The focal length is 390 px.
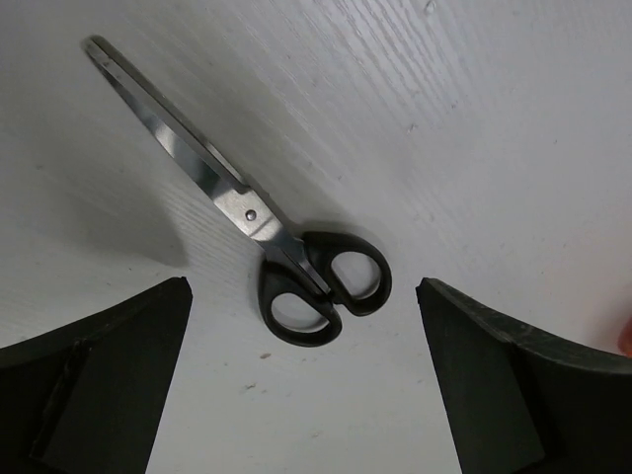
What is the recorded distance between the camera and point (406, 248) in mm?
189

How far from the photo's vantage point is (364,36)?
0.12 m

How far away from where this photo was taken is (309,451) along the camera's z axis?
0.29 meters

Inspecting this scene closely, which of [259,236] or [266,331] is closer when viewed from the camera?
[259,236]

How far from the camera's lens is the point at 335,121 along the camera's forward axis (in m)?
0.14

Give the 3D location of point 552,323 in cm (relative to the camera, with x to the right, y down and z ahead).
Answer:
(17.4, 6.0, 28.6)

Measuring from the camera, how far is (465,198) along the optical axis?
0.594 feet

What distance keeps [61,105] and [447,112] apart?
5.16 inches

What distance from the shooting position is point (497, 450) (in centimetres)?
8.8

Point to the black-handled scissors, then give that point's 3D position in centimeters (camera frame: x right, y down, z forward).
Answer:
(323,287), at (0.2, 2.1, 18.1)

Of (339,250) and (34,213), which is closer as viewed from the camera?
(34,213)

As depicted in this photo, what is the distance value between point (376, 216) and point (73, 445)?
0.430 ft

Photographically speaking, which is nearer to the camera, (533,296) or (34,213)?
(34,213)

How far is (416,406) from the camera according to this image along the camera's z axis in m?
0.30

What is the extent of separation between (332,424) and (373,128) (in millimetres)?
216

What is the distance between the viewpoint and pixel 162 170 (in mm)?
130

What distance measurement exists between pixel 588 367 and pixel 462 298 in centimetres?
5.6

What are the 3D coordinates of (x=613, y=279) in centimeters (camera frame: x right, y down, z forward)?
(21.2, 2.7, 27.4)
